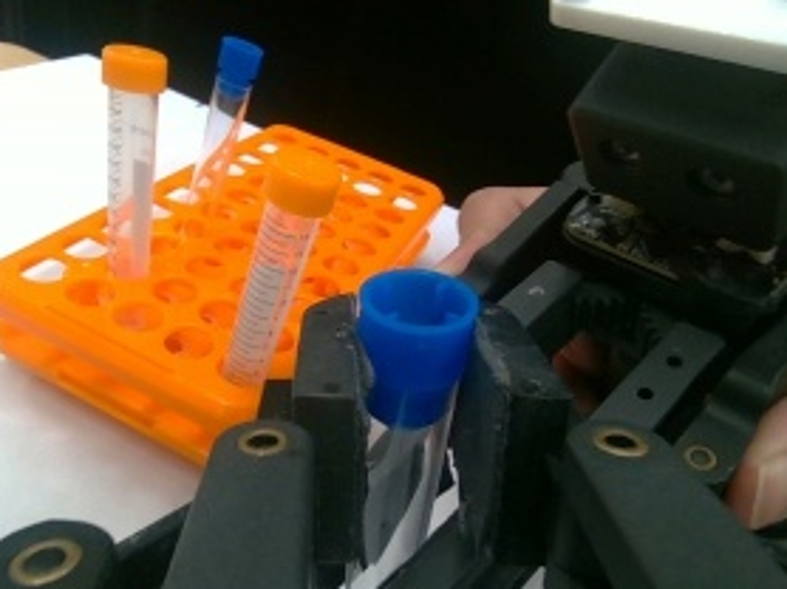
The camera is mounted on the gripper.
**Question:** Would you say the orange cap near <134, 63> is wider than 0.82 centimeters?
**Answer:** Yes.

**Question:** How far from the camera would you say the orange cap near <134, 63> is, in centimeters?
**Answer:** 20.0

